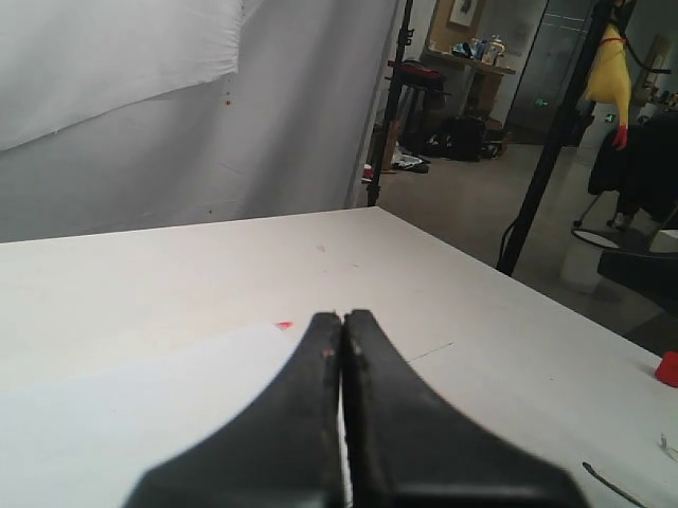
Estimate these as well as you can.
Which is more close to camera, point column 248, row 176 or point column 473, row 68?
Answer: point column 248, row 176
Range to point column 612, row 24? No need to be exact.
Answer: approximately 1.1 m
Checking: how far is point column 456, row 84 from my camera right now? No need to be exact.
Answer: approximately 5.5 m
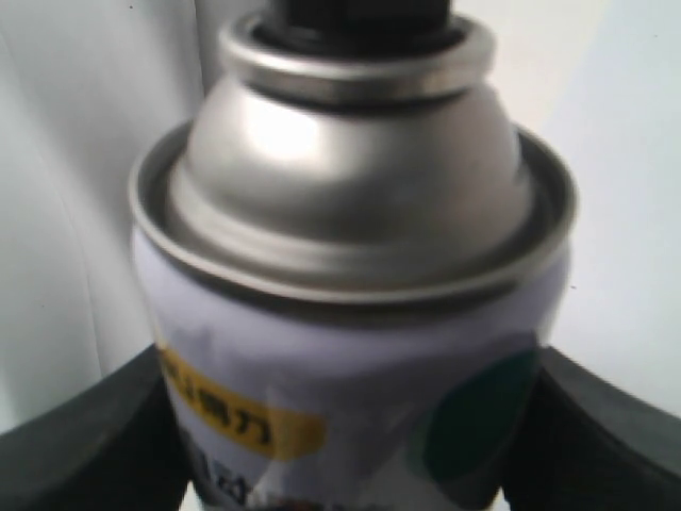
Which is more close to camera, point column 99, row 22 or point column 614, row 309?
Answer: point column 614, row 309
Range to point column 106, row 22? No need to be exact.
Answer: approximately 0.6 m
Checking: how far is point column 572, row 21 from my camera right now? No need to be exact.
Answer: approximately 0.2 m
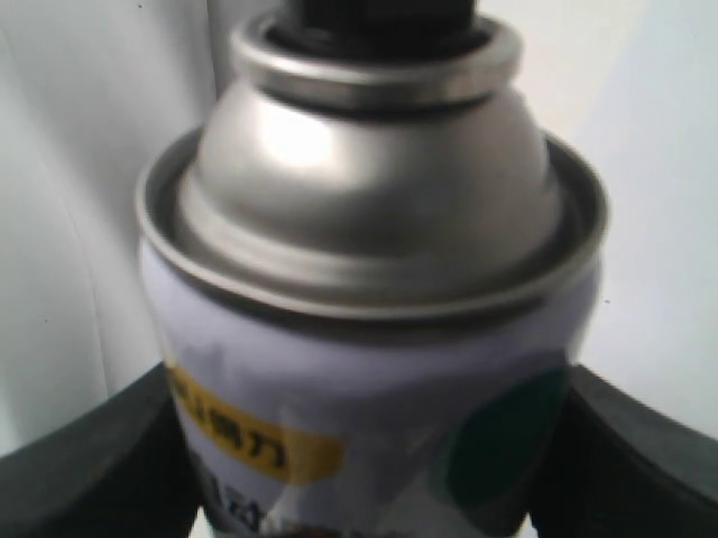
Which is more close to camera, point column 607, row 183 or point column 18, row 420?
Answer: point column 607, row 183
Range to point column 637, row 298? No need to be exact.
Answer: approximately 0.2 m
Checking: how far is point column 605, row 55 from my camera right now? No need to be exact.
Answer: approximately 0.2 m
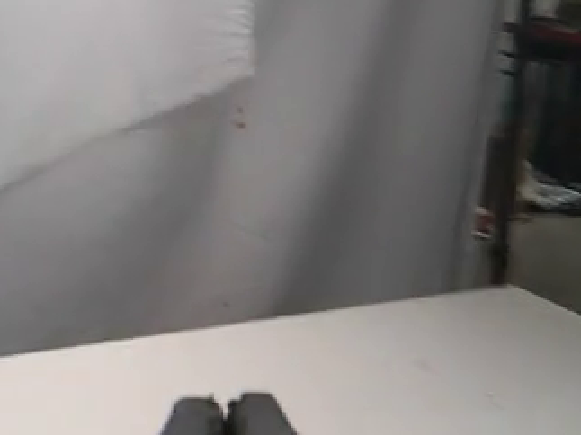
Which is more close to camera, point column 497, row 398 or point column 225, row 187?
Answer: point column 497, row 398
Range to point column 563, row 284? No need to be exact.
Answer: approximately 3.6 m
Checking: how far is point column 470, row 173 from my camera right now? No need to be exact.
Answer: approximately 1.4 m
